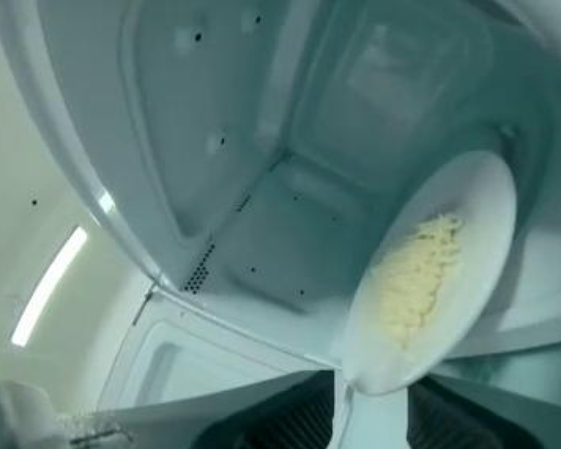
Ranking the surface at 435,96 and the surface at 308,252 by depth, the farther comes out as the surface at 308,252.
Relative to the camera, the surface at 358,123 sits at a depth of 27.0 cm.
The photo places the surface at 188,372 at a depth of 21.4 cm.
The straight-line distance between the surface at 435,96 and the surface at 235,374 is 33.7 cm.
